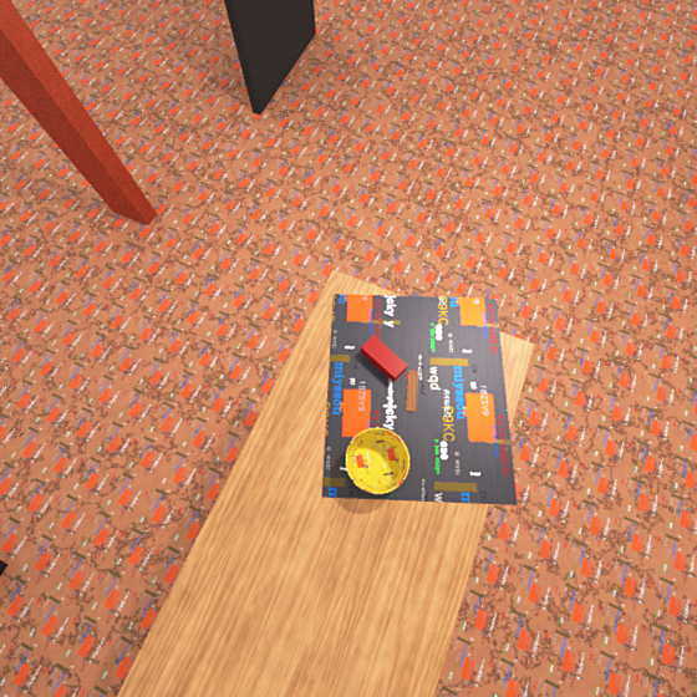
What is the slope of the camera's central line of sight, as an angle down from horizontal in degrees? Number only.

70

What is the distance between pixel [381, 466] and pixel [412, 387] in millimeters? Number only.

184

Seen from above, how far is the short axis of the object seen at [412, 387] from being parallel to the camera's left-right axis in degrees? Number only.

8

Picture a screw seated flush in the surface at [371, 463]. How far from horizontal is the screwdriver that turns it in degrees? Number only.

90

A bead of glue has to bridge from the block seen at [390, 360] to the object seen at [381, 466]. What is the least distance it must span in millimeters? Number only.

120

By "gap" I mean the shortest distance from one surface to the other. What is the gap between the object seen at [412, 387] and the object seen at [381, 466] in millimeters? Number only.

76

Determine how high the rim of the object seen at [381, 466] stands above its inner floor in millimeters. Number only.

62

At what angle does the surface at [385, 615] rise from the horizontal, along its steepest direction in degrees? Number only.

0

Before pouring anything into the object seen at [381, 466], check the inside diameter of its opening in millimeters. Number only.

121

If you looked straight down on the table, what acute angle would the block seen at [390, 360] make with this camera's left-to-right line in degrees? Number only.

44

